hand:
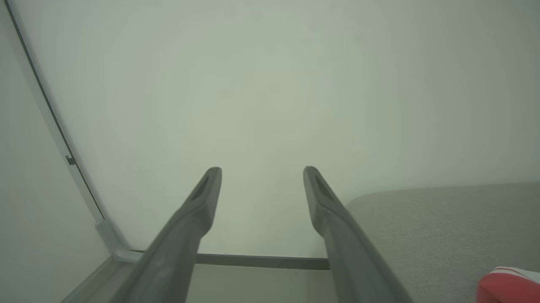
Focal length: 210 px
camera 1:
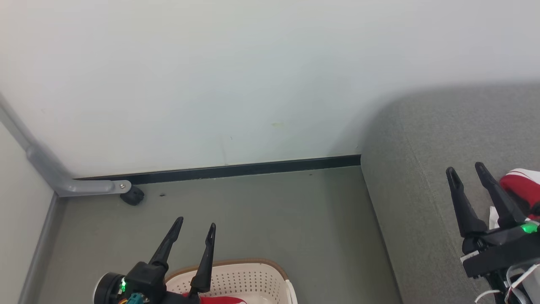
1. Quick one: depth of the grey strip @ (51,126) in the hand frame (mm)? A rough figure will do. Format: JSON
{"answer_mm": 647}
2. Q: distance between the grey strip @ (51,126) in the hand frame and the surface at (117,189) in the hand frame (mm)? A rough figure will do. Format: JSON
{"answer_mm": 294}
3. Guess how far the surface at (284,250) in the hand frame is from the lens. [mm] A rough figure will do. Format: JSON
{"answer_mm": 709}
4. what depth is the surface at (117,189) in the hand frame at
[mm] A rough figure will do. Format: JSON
{"answer_mm": 762}
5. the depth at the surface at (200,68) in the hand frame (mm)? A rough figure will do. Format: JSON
{"answer_mm": 517}
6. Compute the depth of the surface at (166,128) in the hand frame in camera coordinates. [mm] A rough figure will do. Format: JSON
{"answer_mm": 615}
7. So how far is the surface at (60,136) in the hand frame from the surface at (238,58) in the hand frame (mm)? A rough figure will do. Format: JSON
{"answer_mm": 695}
